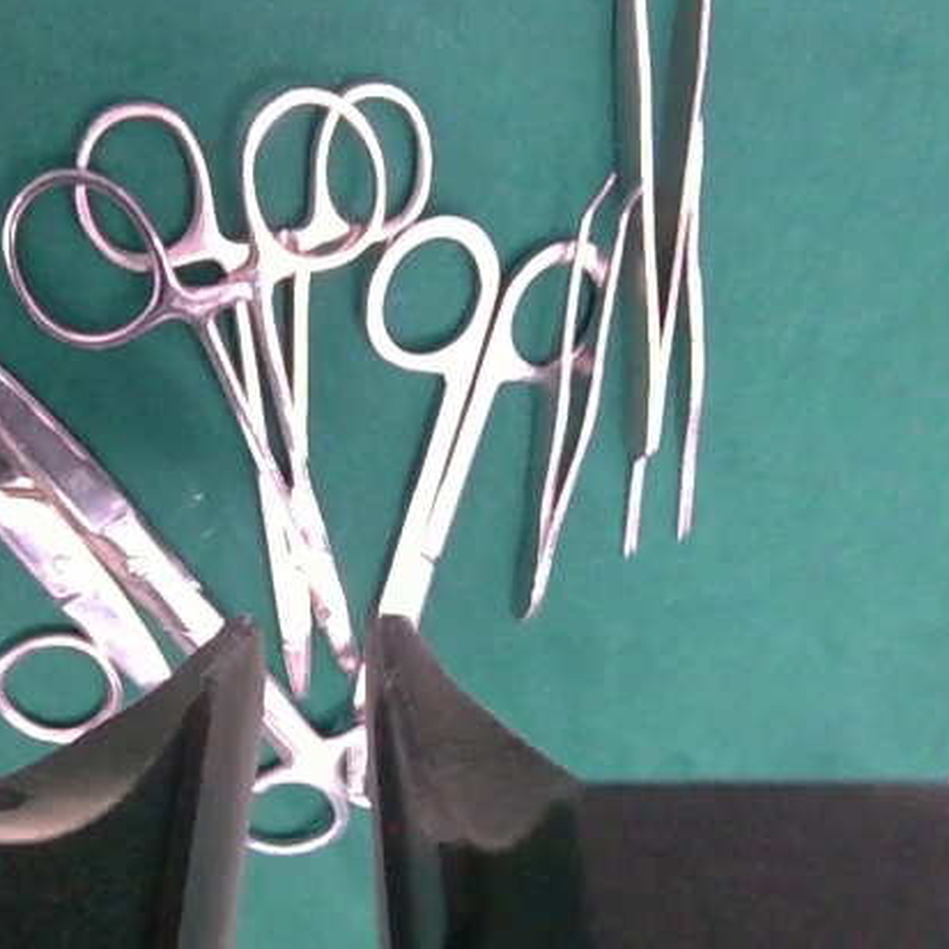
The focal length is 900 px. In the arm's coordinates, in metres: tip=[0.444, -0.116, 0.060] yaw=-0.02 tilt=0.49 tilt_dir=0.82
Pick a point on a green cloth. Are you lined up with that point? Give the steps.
Green cloth: at (890, 485)
Where the gripper would land: (254, 525)
Error right in the image ≈ 0.172 m
Error up in the image ≈ -0.020 m, ignoring height (the point only appears above the landing spot because of the viewpoint)
Image right, in the arm's axes = (cos(yaw), sin(yaw)) = (cos(-0.02), sin(-0.02)) = (1.000, -0.020)
Image up, in the arm's axes = (-sin(yaw), cos(yaw)) = (0.020, 1.000)
Move = error right * image right + error up * image up = 0.172 * (1.000, -0.020) + (-0.020) * (0.020, 1.000) = (0.172, -0.023) m
Goal = tip + move = (0.444, -0.116) + (0.172, -0.023) = (0.616, -0.139) m
Length of the move = sqrt(0.172^2 + (-0.023)^2) = 0.174 m
Lined up (within 0.02 m)? 0.174 >= 0.02, so no
